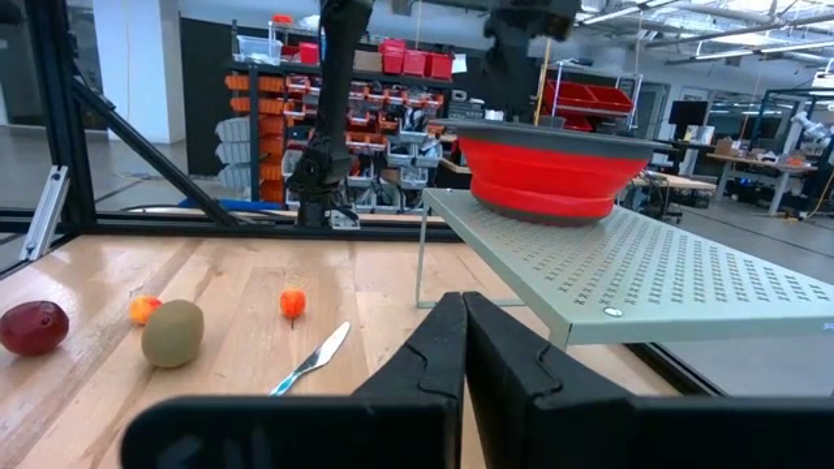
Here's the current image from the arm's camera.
Which side of the gripper, right or left, faces away from the olive-brown oval fruit seen at (172, 334) in the camera image? Answer in JSON. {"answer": "right"}
Seen from the camera, would moving leftward make the gripper's sideways miss of the teal-and-white handle worse? Answer in JSON. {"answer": "no"}
Splitting the photo down the middle, which half would be safe to throw away if the red bowl seen at (551, 173) is needed, left or right? Answer in JSON. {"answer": "left"}
Laying a cloth over one half of the frame, right or left, which half leaves the teal-and-white handle covered? Answer in JSON. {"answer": "left"}
